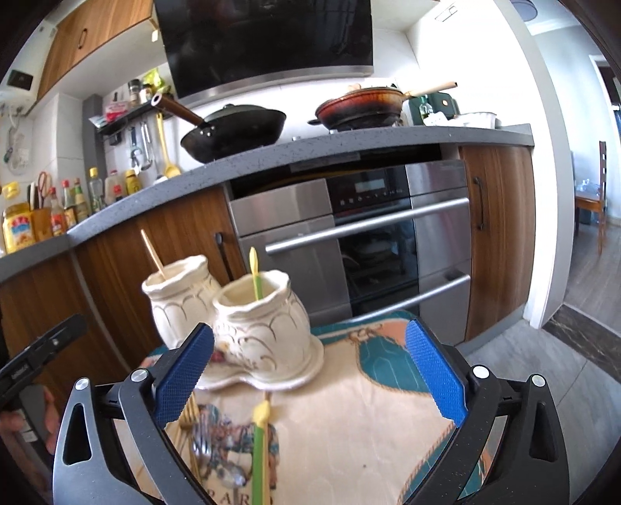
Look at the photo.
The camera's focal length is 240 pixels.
**Question:** What's the range from the camera to point (426,224) (cm)?
**Answer:** ~53.0 cm

**Question:** Checking: how far is point (354,438) from my camera right now (cm)?
**Answer:** ~15.9 cm

**Question:** Find the depth of point (266,100). In cm, please.
**Answer:** ~88.0 cm

**Question:** Which object has the greater depth, point (278,77) or point (389,209)?
**Answer:** point (278,77)

**Question:** Calculate the distance from point (354,438) to point (266,100). In cm, please.
**Answer:** ~113.8 cm

